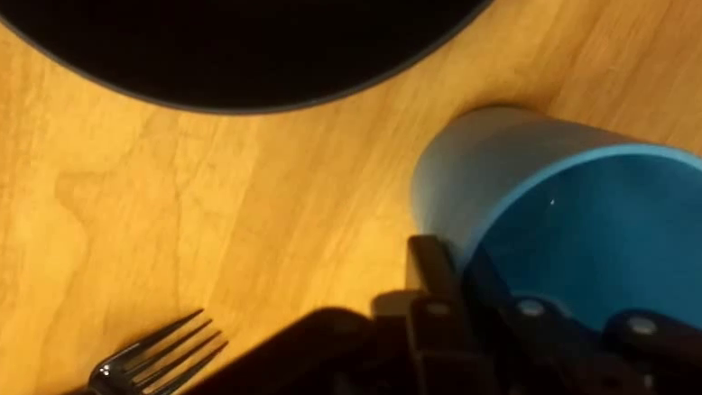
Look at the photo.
How far off is the black fork located at (110, 386) from whoever took this picture?
[A] 0.10 m
[B] 0.27 m
[C] 0.45 m
[D] 0.16 m

[B] 0.27 m

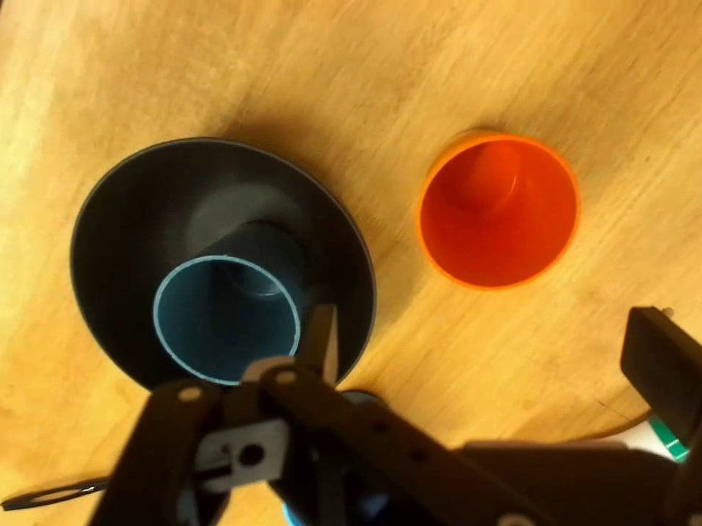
How far off is the spot at (478, 400) from whoever took this picture?
[A] 1.06 m
[B] 1.74 m
[C] 0.39 m
[D] 0.65 m

[C] 0.39 m

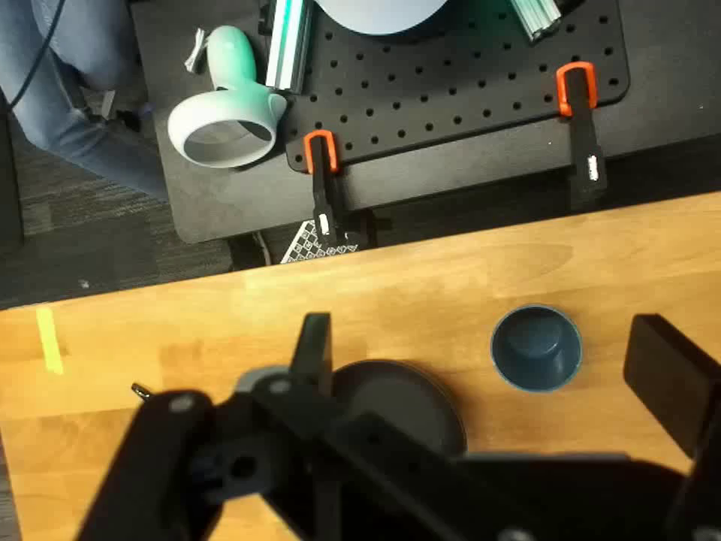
How far off is the spot at (714, 400) from whoever took this picture?
[A] 0.06 m
[B] 0.12 m

[B] 0.12 m

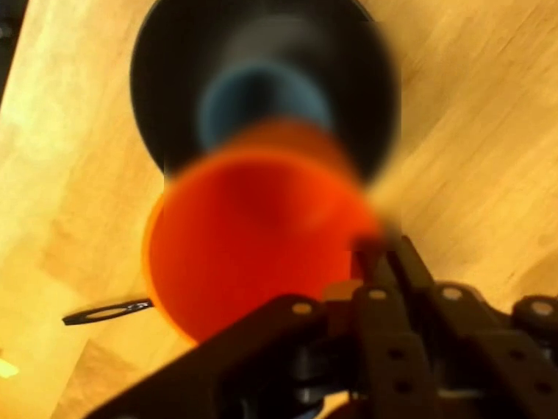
How far off is the spot at (42, 227) from whoever took this picture?
[A] 0.24 m
[B] 0.12 m
[C] 0.50 m

[C] 0.50 m

